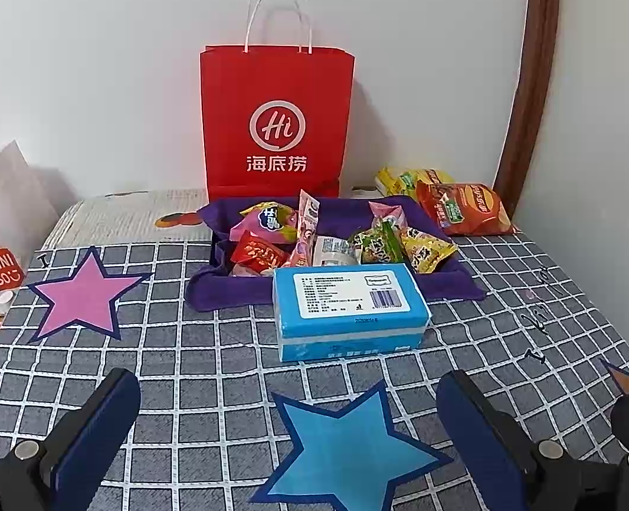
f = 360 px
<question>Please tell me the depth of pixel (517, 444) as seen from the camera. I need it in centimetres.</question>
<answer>6.9</answer>
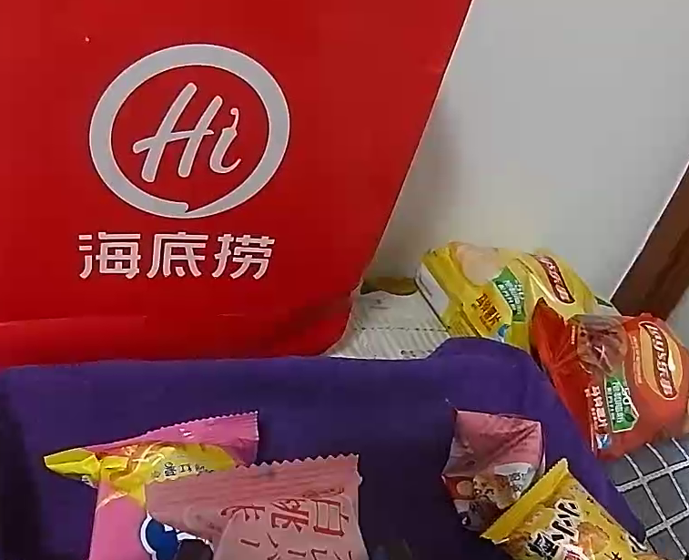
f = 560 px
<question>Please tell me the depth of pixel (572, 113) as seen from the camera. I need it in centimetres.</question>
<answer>45.8</answer>
